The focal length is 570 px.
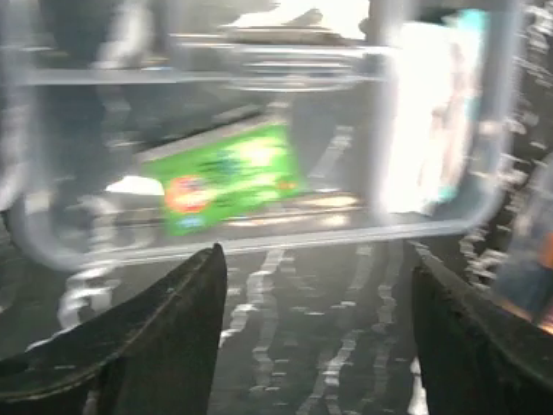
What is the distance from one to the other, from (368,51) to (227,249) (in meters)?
0.109

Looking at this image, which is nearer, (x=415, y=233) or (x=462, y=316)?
(x=462, y=316)

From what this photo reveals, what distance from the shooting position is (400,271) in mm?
294

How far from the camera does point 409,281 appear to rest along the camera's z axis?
29.7 centimetres

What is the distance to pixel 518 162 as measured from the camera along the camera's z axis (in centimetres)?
28.9

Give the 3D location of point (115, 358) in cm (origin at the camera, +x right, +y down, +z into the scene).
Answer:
(-2.2, 2.1, 8.2)

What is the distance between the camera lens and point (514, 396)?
6.7 centimetres

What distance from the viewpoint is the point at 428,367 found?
0.120 m

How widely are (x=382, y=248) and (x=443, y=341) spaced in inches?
7.11

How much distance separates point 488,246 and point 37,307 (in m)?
0.224

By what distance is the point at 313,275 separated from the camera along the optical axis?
28.1 cm

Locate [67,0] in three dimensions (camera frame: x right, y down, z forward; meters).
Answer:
(-0.077, -0.076, 0.215)

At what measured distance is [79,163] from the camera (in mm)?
236

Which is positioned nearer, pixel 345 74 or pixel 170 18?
pixel 170 18

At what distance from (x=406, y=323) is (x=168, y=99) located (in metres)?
0.172

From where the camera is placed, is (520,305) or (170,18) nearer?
(170,18)

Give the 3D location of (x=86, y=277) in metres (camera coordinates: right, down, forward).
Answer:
(-0.081, 0.030, 0.253)

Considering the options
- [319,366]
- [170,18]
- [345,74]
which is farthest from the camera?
[319,366]

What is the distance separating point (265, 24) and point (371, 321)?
16.0cm

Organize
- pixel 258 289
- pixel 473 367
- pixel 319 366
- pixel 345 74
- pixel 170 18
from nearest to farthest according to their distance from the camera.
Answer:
1. pixel 473 367
2. pixel 170 18
3. pixel 345 74
4. pixel 258 289
5. pixel 319 366

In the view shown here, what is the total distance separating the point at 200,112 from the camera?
240 millimetres

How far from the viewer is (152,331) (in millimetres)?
94

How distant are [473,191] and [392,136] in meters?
0.059
